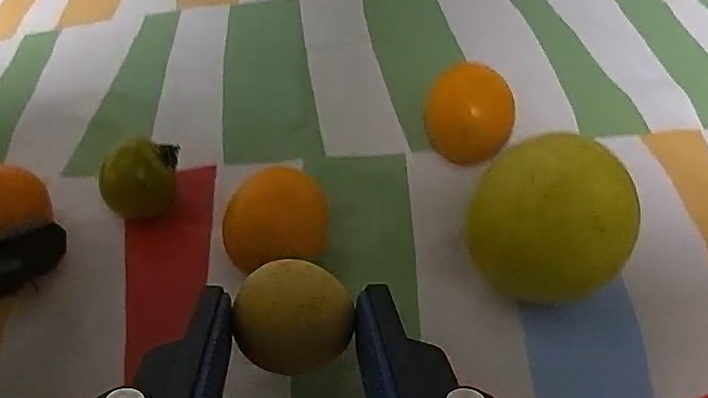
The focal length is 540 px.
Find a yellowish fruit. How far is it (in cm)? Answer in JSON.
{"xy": [292, 313], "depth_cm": 11.1}
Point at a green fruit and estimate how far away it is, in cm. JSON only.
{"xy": [556, 212], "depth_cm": 12.3}
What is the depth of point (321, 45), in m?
0.24
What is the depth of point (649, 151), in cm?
18.4
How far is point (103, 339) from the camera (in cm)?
15.5
